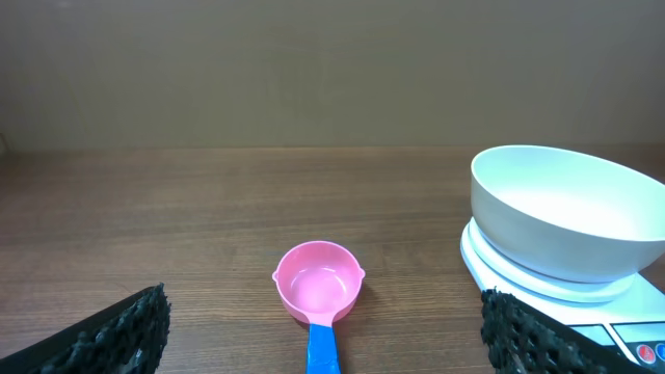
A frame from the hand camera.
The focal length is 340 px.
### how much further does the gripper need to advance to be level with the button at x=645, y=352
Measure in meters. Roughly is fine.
0.10 meters

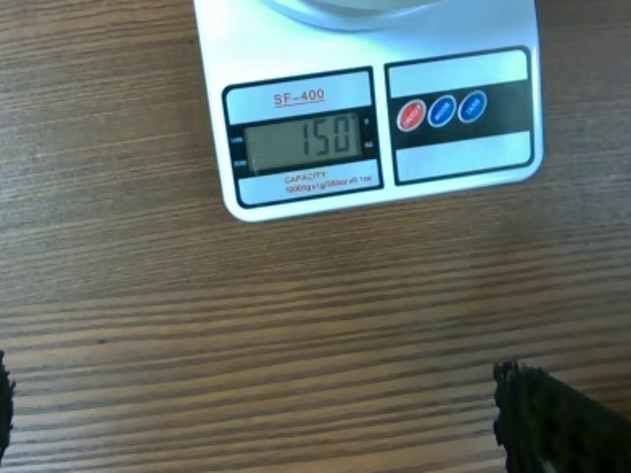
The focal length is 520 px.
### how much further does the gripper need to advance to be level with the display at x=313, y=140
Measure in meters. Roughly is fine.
0.15 meters

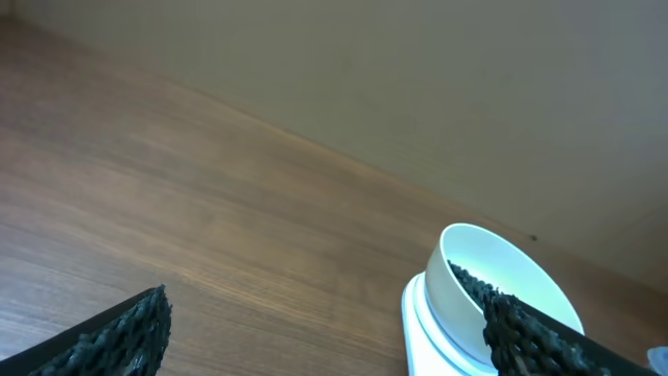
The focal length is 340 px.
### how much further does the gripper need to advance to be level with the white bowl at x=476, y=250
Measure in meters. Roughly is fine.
0.28 meters

